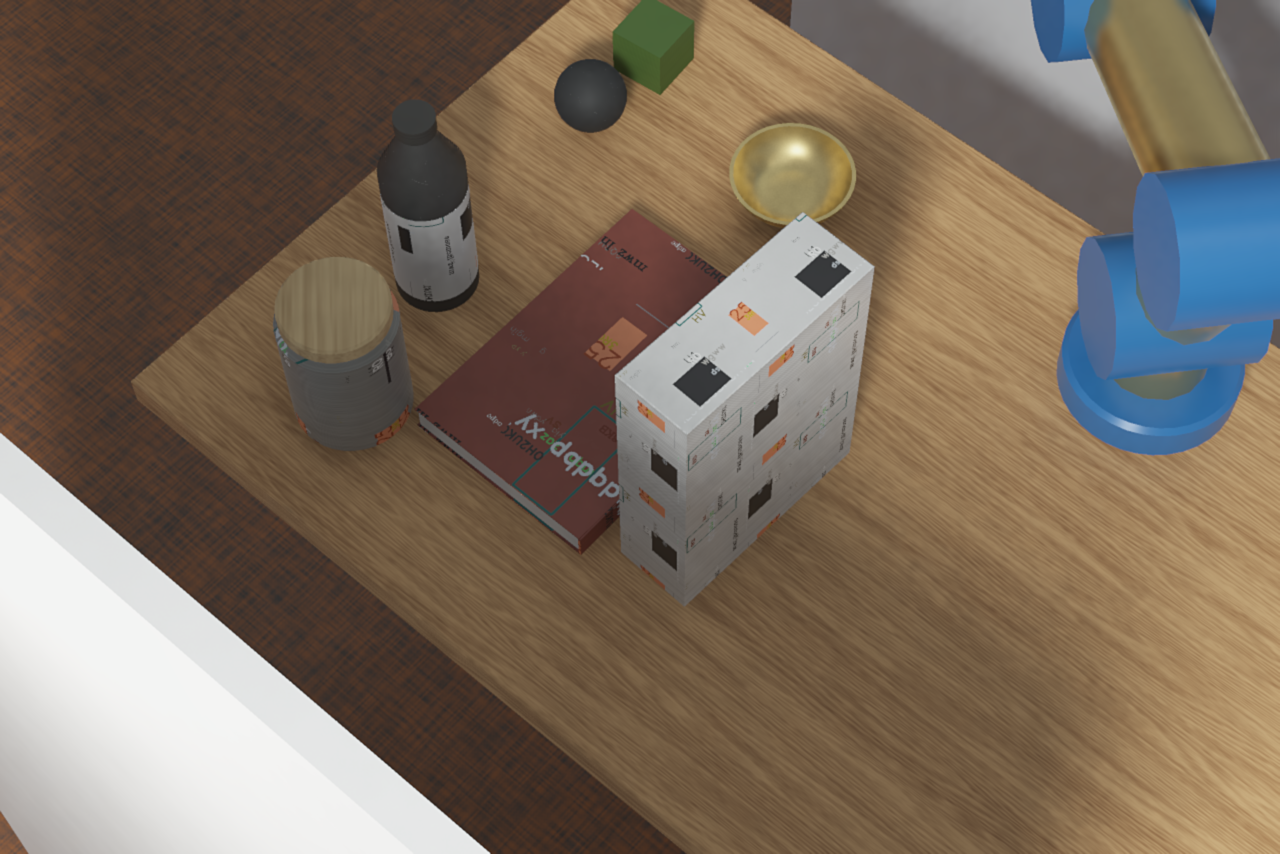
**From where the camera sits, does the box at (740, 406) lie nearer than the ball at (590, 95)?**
yep

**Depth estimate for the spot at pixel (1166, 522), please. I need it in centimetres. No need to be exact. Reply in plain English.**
From where the picture was taken, the spot at pixel (1166, 522) is about 166 cm away.

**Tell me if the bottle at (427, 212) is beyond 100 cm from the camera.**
yep

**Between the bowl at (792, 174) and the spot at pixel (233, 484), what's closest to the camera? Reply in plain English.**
Of the bowl at (792, 174) and the spot at pixel (233, 484), the one in front from the camera's view is the bowl at (792, 174).

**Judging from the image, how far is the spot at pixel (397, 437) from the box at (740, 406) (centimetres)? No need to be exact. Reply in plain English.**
The box at (740, 406) lies at a distance from the spot at pixel (397, 437) of about 34 cm.

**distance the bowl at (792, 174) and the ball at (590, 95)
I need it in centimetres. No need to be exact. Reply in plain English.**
In the real scene, the bowl at (792, 174) and the ball at (590, 95) are separated by 17 cm, point to point.

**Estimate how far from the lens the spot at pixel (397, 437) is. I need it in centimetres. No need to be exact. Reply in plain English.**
The z-distance from the camera to the spot at pixel (397, 437) is 170 cm.

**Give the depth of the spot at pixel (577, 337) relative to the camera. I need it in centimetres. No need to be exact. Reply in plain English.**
The estimated depth of the spot at pixel (577, 337) from the camera is 172 cm.

